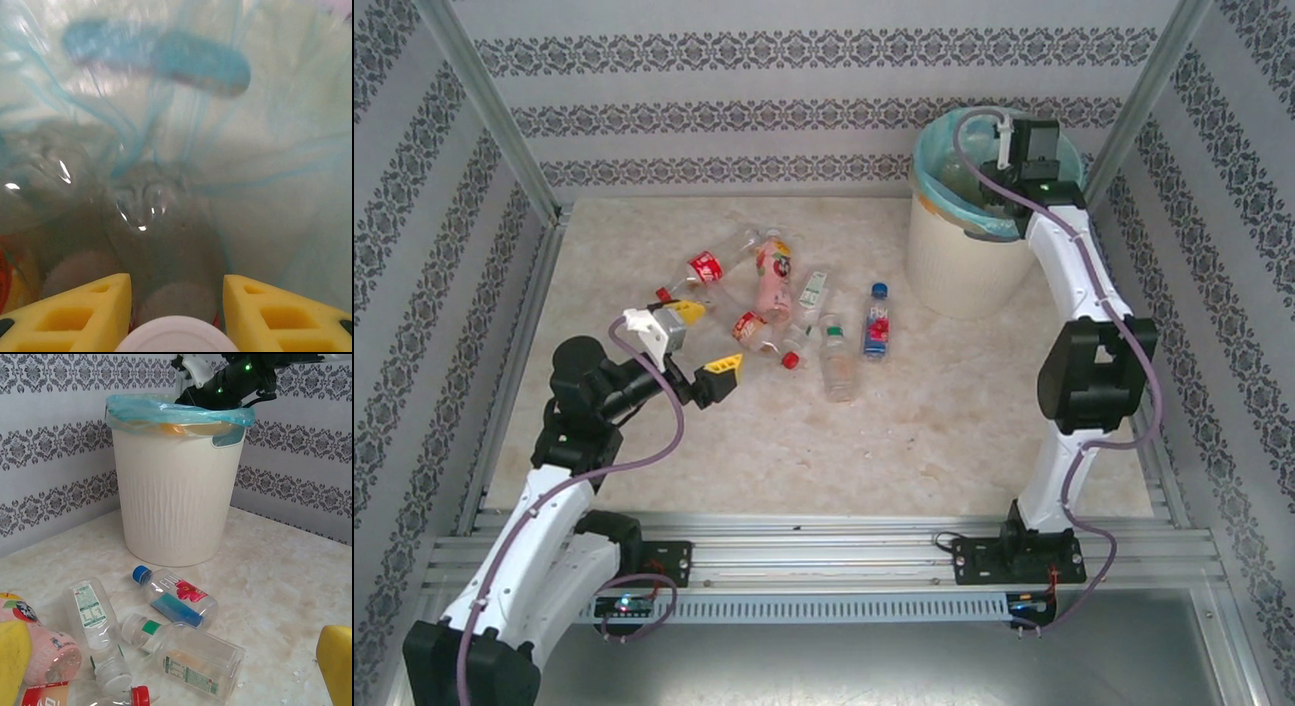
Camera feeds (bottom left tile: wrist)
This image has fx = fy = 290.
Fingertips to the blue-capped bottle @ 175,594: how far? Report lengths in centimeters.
34.8
